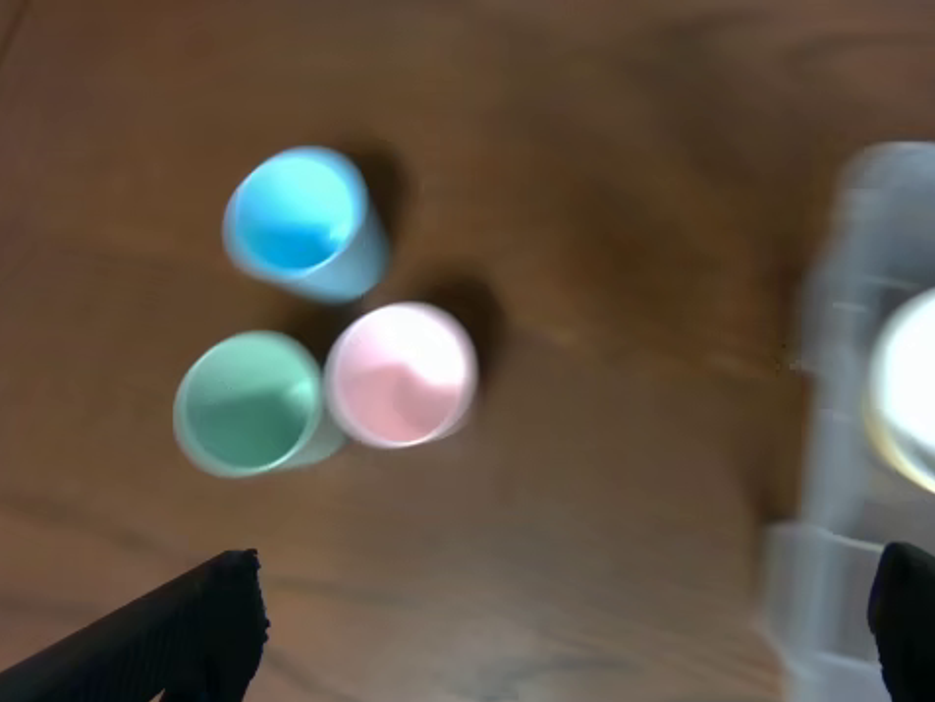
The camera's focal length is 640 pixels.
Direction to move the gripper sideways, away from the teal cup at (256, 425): right.
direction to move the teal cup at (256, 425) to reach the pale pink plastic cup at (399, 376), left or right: right
